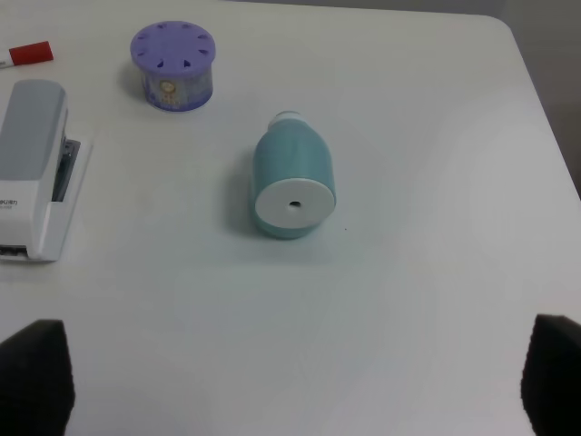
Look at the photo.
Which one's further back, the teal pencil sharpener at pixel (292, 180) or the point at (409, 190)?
the point at (409, 190)
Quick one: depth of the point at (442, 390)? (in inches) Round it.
15 in
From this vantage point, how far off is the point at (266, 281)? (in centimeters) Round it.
42 cm
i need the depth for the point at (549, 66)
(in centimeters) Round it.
77 cm
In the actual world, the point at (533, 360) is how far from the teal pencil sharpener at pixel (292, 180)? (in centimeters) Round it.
26 cm
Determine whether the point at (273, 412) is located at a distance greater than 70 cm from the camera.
no
